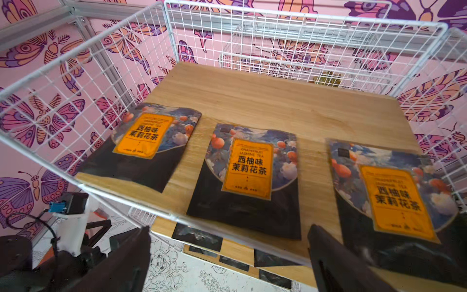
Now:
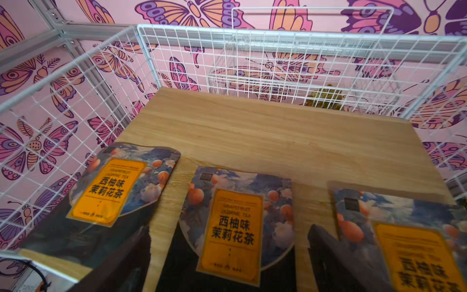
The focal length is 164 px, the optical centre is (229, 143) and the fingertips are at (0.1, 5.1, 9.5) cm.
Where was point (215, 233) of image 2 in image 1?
[235, 167]
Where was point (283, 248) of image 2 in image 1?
[289, 179]
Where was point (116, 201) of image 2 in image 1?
[153, 142]
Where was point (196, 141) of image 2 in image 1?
[214, 104]
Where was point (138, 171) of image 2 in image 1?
[168, 122]
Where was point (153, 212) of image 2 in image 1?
[183, 153]
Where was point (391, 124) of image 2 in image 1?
[381, 99]
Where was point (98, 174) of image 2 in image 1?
[134, 123]
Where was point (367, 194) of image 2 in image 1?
[356, 146]
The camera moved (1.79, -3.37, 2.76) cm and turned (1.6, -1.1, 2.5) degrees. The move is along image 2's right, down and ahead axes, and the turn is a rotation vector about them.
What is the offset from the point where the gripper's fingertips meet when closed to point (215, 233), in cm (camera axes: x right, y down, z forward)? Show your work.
Same point in image 1: (235, 167)
Lens distortion: small
Corrected for the turn = (235, 167) rotated by (-1.6, 1.1, -2.5) degrees = (239, 171)
Disparity in y = 171 - 233 = -62 px
Pixels from centre = 171 - 143 = 28 px
Depth = (focal length * move down - pixels from centre * move ahead) / disparity = (164 * (-3.37) - 28 * 2.76) / (-62) = (-552.68 - 77.28) / (-62) = -629.96 / (-62) = 10.2 cm
Right of the camera: about -0.9 cm
Down from the camera: about 5.2 cm
Offset = (right, down, depth) - fingertips = (-0.9, 5.2, 10.2) - (0.1, 5.1, 9.5) = (-1.0, 0.1, 0.7) cm
If I closed now, would that point be between the fingertips? maybe
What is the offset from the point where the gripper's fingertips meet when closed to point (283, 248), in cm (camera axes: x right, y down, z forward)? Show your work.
Same point in image 1: (289, 179)
Lens distortion: small
Corrected for the turn = (289, 179) rotated by (-1.6, 1.1, -2.5) degrees = (295, 181)
Disparity in y = 181 - 248 = -67 px
Pixels from centre = 181 - 143 = 38 px
Depth = (focal length * move down - pixels from centre * move ahead) / disparity = (164 * (-3.37) - 38 * 2.76) / (-67) = (-552.68 - 104.88) / (-67) = -657.56 / (-67) = 9.8 cm
Right of the camera: about 3.3 cm
Down from the camera: about 5.9 cm
Offset = (right, down, depth) - fingertips = (3.3, 5.9, 9.8) - (0.1, 5.1, 9.5) = (3.2, 0.8, 0.3) cm
If I closed now, would that point be between the fingertips? maybe
